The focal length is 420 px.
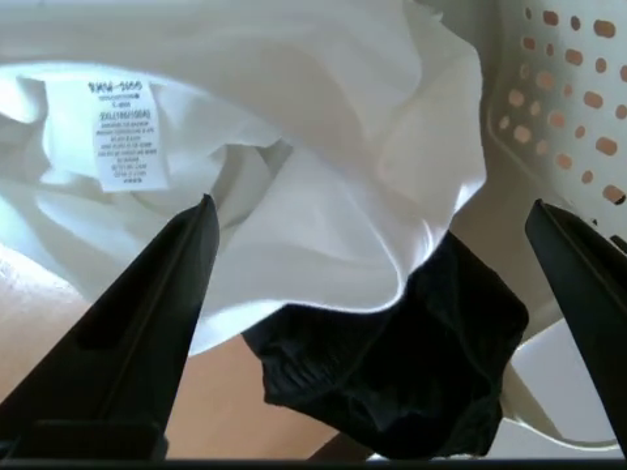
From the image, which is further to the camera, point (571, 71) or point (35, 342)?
point (35, 342)

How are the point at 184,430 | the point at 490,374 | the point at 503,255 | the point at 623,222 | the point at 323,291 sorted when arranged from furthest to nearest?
the point at 184,430, the point at 503,255, the point at 623,222, the point at 490,374, the point at 323,291

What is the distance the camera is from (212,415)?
2.839 feet

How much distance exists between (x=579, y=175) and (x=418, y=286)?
23.1 cm

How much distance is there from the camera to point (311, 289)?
0.622 ft

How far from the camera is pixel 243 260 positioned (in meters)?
0.20

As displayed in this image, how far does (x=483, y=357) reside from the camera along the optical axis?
12.56 inches

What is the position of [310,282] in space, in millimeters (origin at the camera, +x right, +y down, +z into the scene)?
(-1, 21, 190)

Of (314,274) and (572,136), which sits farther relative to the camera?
(572,136)

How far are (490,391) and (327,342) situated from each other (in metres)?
0.14

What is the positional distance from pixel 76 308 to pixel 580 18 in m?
0.72

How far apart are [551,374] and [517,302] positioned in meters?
0.48

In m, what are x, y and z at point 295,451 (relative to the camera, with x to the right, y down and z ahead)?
(-0.039, 0.511, 1.006)

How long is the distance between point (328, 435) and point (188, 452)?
0.31m

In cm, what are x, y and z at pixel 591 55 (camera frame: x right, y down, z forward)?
(25.6, -16.6, 37.2)

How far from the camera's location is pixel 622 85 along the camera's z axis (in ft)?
1.16

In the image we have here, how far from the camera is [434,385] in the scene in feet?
1.12

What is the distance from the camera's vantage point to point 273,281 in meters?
0.20

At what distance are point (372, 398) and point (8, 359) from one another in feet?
2.02

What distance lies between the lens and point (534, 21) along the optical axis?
1.371 feet

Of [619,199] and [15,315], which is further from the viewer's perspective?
[15,315]

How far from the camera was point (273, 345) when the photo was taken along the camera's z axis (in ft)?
0.94

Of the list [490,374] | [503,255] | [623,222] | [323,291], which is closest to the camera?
[323,291]
